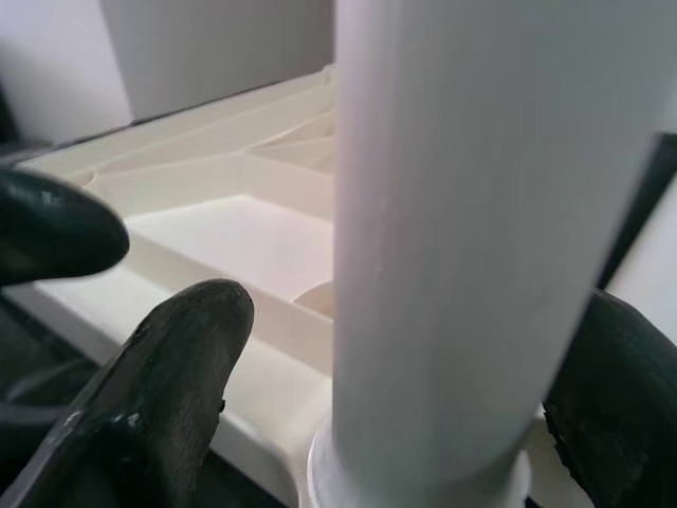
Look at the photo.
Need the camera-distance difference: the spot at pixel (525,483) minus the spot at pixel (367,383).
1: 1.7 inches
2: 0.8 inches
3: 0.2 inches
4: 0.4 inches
2: 0.8 inches

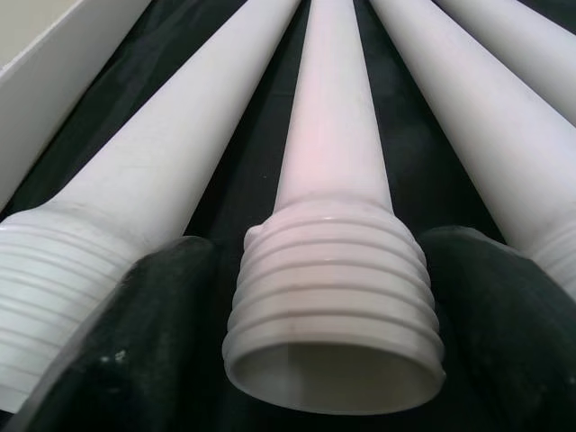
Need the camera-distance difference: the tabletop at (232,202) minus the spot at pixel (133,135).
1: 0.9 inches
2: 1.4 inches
1: 0.9 inches

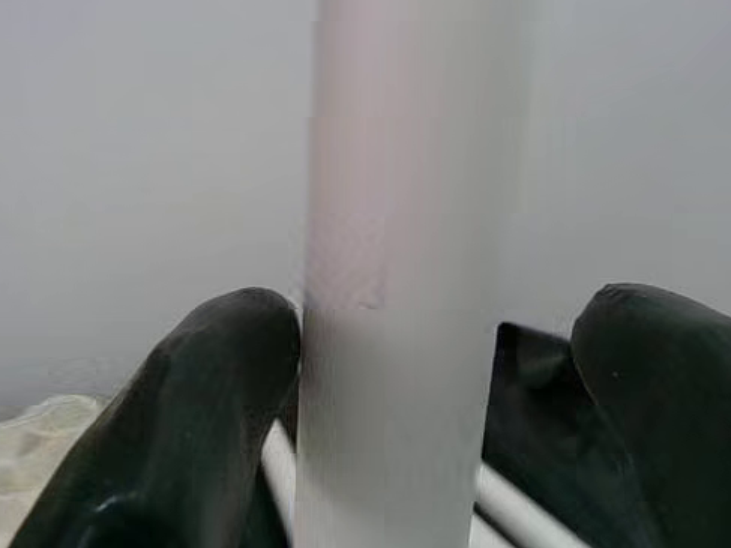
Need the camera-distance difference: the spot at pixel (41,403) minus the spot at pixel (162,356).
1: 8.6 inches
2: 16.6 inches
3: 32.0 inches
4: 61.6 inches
2: 16.6 inches

